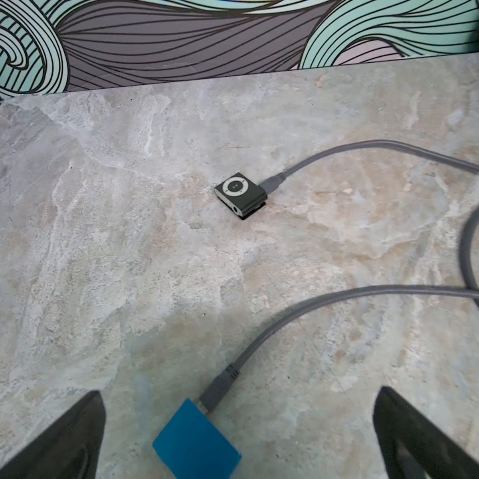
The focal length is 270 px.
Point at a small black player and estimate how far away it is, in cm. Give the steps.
Position in the image: (237, 192)
Edges: (228, 207), (253, 182)
Apparent span = √((253 − 228)² + (207 − 182)²) = 35 px
Actual span ≈ 3.1 cm
Distance = focal length × actual span / apparent span = 270 × 3.1 / 35 = 23.9 cm
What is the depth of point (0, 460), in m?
0.15
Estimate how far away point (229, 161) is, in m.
0.27
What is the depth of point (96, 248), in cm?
22.6
